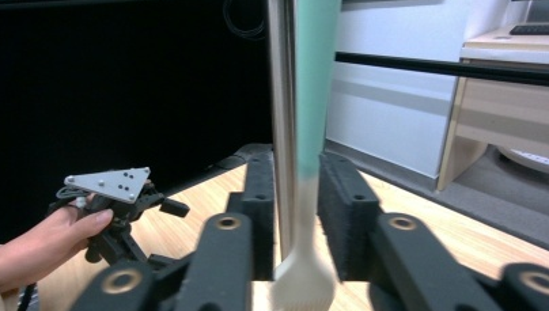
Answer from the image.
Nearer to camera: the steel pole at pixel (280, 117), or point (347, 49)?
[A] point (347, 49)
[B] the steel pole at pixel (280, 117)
B
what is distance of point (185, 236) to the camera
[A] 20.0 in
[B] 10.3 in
A
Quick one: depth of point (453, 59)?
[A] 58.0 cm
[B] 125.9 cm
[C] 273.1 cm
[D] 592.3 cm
B
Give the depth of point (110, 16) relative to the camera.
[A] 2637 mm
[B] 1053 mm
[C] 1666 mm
B
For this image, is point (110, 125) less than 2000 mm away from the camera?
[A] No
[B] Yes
B
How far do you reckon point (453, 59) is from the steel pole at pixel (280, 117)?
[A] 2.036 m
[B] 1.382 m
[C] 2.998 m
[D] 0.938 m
B
